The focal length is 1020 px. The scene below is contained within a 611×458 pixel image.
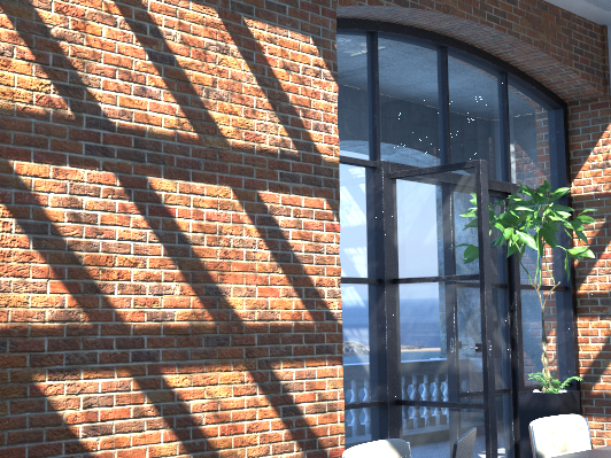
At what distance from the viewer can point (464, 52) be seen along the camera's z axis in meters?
8.02

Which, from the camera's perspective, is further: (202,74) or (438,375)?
(438,375)

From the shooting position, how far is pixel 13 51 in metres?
4.58

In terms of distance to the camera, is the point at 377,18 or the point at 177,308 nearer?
the point at 177,308

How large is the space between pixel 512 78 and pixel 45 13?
16.1 ft

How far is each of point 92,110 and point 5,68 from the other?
49 centimetres

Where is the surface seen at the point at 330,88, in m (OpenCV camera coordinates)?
(0.15, -0.85, 6.17)

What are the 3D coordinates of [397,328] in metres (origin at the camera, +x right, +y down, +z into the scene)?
(0.64, 0.69, 7.10)

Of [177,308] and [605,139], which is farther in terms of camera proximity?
[605,139]

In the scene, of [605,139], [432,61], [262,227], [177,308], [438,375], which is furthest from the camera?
[605,139]

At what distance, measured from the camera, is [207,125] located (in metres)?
5.41

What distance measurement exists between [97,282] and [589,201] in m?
5.43

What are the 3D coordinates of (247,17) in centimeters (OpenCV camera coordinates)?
(-33, -119, 570)

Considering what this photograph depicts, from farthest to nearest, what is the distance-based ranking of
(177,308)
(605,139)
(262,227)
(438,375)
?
(605,139), (438,375), (262,227), (177,308)

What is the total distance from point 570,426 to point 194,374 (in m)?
1.91

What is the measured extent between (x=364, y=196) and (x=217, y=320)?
206cm

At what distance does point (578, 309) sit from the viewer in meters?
8.97

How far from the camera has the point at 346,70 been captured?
7046 millimetres

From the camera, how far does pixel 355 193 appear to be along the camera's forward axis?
7.01 m

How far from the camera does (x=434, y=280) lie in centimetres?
688

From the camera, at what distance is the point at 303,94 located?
5991mm

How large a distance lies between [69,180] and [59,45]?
641 mm

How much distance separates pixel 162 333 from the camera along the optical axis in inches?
200
